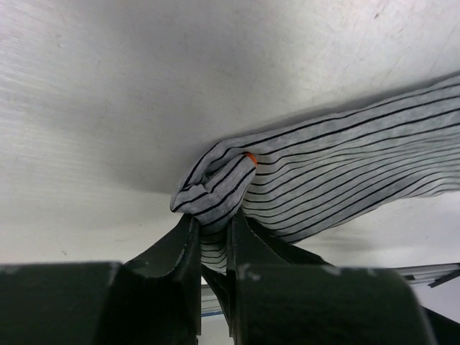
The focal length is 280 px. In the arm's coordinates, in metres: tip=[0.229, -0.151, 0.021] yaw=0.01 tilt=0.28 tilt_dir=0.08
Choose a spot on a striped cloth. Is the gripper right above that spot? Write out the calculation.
Striped cloth: at (328, 169)
Going straight down, the gripper lands at: (212, 187)
Error right in the picture ≈ 0.065 m
Error up in the picture ≈ 0.005 m
Picture right, in the arm's axes = (cos(yaw), sin(yaw)) = (cos(0.01), sin(0.01)) = (1.000, 0.010)
Picture up, in the arm's axes = (-sin(yaw), cos(yaw)) = (-0.010, 1.000)
Move = error right * picture right + error up * picture up = 0.065 * (1.000, 0.010) + 0.005 * (-0.010, 1.000) = (0.065, 0.006) m
Goal = tip + move = (0.229, -0.151) + (0.065, 0.006) = (0.294, -0.145) m
Length of the move = sqrt(0.065^2 + 0.006^2) = 0.065 m
Lined up (within 0.02 m)? 0.065 >= 0.02, so no
